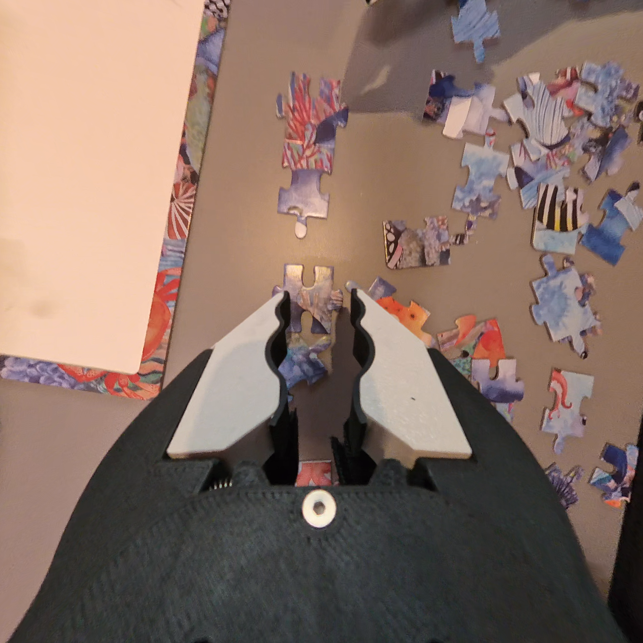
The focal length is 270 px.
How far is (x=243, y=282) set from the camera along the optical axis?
18.2 centimetres

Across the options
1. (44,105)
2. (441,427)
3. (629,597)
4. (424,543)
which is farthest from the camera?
(629,597)

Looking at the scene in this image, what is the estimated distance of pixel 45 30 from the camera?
167 mm

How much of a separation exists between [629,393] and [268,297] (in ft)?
0.921

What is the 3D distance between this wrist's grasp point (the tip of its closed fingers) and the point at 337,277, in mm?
40

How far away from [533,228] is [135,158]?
0.277 m

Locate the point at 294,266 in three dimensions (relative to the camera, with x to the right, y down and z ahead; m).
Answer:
(-0.018, -0.038, 0.184)

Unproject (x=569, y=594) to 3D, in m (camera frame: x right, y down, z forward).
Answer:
(0.039, 0.043, 0.043)

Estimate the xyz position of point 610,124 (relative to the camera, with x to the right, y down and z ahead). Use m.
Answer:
(0.212, -0.144, 0.198)

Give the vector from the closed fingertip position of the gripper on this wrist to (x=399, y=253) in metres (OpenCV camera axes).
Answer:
(0.055, -0.032, 0.037)

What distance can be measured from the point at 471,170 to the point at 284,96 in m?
0.139

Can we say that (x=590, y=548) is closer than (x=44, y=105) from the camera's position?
No

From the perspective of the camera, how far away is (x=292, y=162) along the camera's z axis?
0.182m

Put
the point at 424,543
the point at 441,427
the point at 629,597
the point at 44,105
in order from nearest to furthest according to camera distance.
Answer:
the point at 424,543 < the point at 441,427 < the point at 44,105 < the point at 629,597

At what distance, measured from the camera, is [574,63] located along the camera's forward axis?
0.644 feet

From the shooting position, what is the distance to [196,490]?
5.5 cm

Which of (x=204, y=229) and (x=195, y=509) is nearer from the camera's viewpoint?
(x=195, y=509)

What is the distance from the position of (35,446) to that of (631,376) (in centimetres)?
42.2

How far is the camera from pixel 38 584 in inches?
6.91

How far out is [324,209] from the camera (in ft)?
0.604

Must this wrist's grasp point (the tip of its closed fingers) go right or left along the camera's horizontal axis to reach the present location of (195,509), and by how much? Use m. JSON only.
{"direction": "left", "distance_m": 0.023}

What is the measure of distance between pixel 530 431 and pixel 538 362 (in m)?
0.051

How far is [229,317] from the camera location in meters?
0.181

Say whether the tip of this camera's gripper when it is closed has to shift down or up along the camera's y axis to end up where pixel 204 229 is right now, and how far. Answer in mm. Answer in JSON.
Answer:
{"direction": "up", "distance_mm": 46}

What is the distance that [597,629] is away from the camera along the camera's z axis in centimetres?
4.0

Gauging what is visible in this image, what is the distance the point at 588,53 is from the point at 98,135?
1.135 ft
